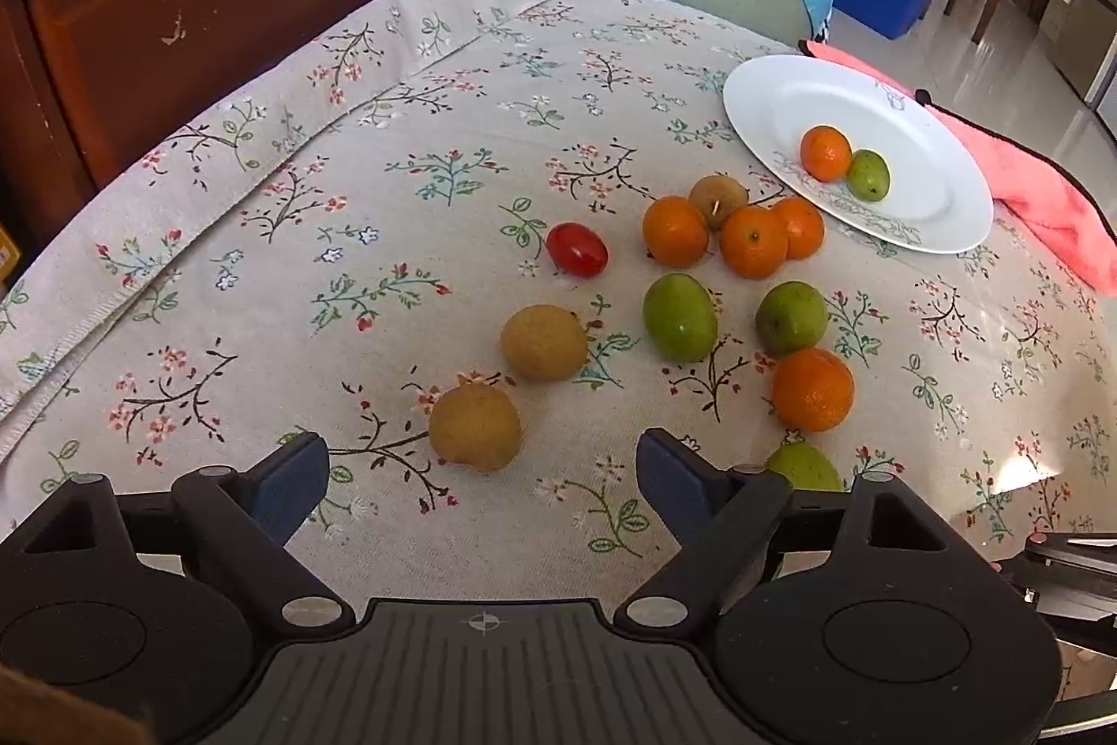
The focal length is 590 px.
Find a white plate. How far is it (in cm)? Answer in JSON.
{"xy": [939, 206], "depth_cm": 29.9}
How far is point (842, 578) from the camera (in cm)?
5.8
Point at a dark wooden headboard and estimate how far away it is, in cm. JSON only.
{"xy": [97, 3], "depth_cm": 19.0}
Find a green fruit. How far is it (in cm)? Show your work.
Location: (680, 317)
Edges: (660, 278), (701, 359)
Span in pixels = sqrt((701 - 660)^2 + (359 - 278)^2) = 91 px
Physical span ≈ 3.5 cm
Distance = focal length * physical span / span in pixels = 590 * 3.5 / 91 = 22.7 cm
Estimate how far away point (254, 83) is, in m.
0.278
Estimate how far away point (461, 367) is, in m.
0.222
